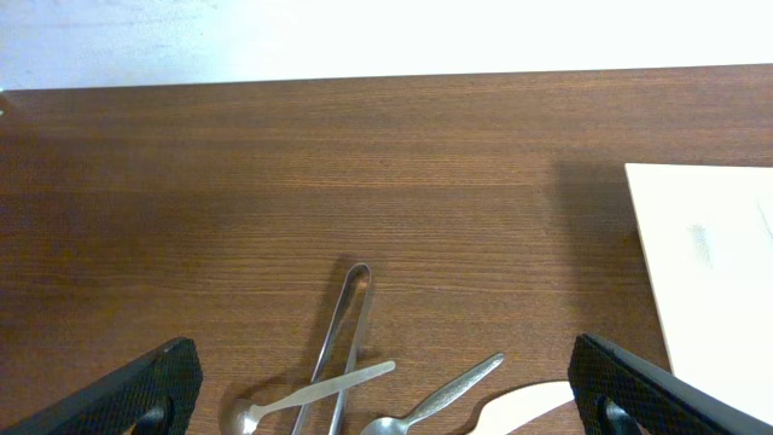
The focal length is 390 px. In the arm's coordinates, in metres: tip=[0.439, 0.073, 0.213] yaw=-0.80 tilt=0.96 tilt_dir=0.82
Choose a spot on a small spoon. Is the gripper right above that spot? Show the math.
Small spoon: at (447, 398)
Spot straight below the gripper: (408, 407)
Offset right in the picture ≈ 0.029 m
Offset up in the picture ≈ 0.007 m
Picture right, in the arm's axes = (cos(yaw), sin(yaw)) = (cos(-0.80), sin(-0.80)) = (0.697, -0.717)
Picture up, in the arm's axes = (-sin(yaw), cos(yaw)) = (0.717, 0.697)
Move = offset right × picture right + offset up × picture up = 0.029 × (0.697, -0.717) + 0.007 × (0.717, 0.697) = (0.025, -0.016) m
Goal = tip + move = (0.439, 0.073) + (0.025, -0.016) = (0.464, 0.057) m
Length of the move = √(0.025² + (-0.016)²) = 0.030 m
Lined up (within 0.02 m)? 0.030 ≥ 0.02, so no
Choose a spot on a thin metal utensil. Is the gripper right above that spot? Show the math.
Thin metal utensil: at (360, 270)
Spot straight below the gripper: (408, 407)
Offset right in the picture ≈ -0.040 m
Offset up in the picture ≈ 0.108 m
Picture right, in the arm's axes = (cos(yaw), sin(yaw)) = (cos(-0.80), sin(-0.80)) = (0.697, -0.717)
Picture up, in the arm's axes = (-sin(yaw), cos(yaw)) = (0.717, 0.697)
Move = offset right × picture right + offset up × picture up = -0.040 × (0.697, -0.717) + 0.108 × (0.717, 0.697) = (0.050, 0.104) m
Goal = tip + move = (0.439, 0.073) + (0.050, 0.104) = (0.489, 0.177) m
Length of the move = √(0.050² + 0.104²) = 0.115 m
Lined up (within 0.02 m)? 0.115 ≥ 0.02, so no
